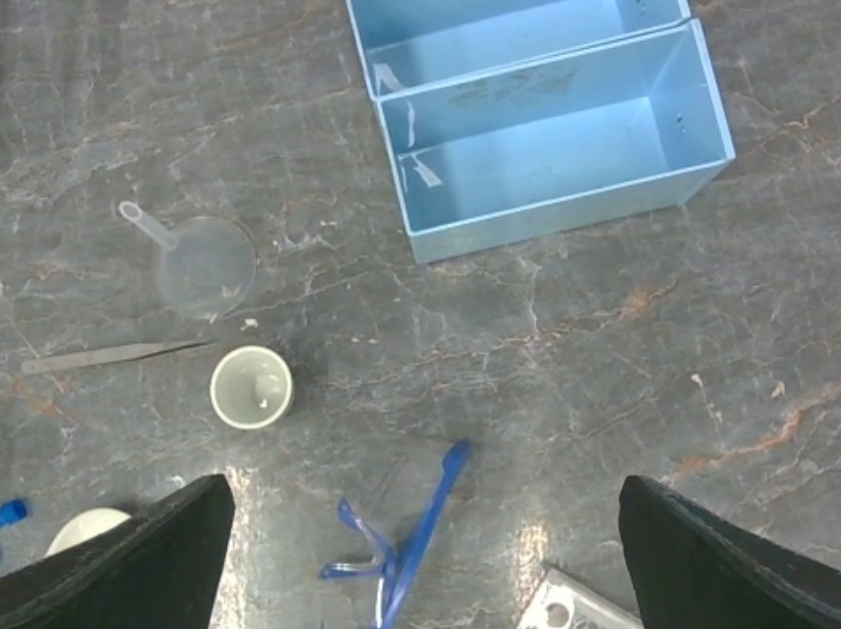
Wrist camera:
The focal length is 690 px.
What is the current distance between the fingertips and the thin metal spatula in m? Format: JSON
Answer: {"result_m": 0.324}
What is the current distance between the fingertips and the tiny white cup in m? Format: JSON
Answer: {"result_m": 0.267}
